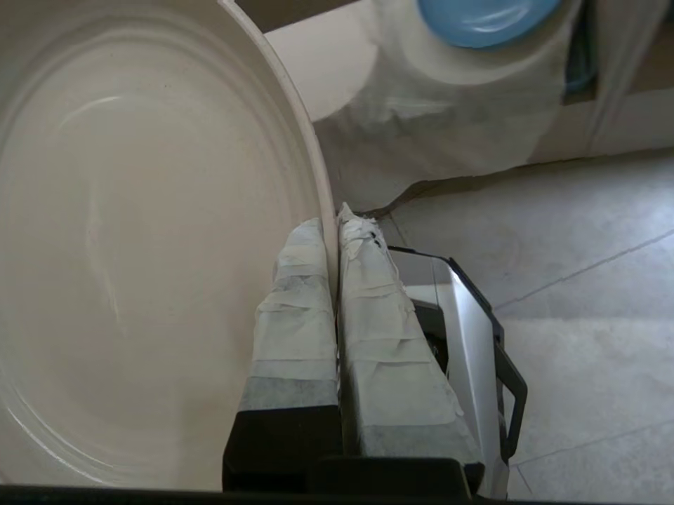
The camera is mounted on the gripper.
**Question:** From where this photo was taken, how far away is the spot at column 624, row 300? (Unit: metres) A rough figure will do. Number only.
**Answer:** 0.99

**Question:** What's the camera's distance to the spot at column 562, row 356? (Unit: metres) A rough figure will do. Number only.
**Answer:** 1.03

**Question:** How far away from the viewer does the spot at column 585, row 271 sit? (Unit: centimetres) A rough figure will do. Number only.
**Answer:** 102

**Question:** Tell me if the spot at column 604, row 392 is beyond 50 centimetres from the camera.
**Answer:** yes

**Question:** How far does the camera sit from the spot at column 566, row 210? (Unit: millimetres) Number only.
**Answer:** 1040

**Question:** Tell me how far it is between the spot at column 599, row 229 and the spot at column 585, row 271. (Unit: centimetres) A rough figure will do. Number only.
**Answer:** 9

